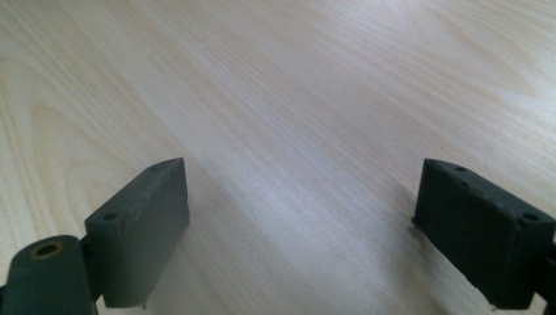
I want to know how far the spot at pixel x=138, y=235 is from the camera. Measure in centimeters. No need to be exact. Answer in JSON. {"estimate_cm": 6}
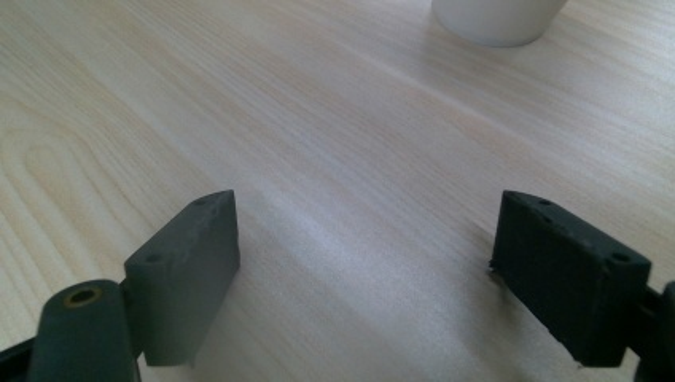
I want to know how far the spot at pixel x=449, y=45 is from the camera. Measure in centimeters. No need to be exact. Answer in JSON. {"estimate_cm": 17}
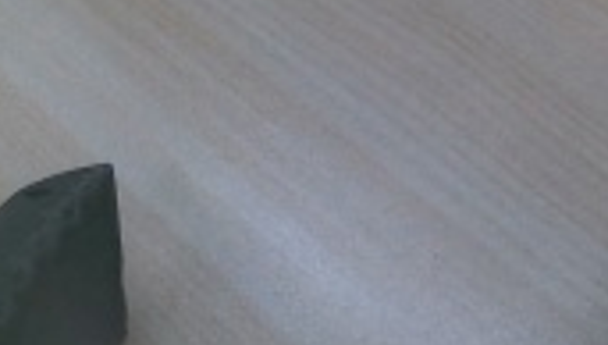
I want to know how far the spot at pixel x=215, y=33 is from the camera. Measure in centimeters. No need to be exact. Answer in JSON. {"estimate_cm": 13}
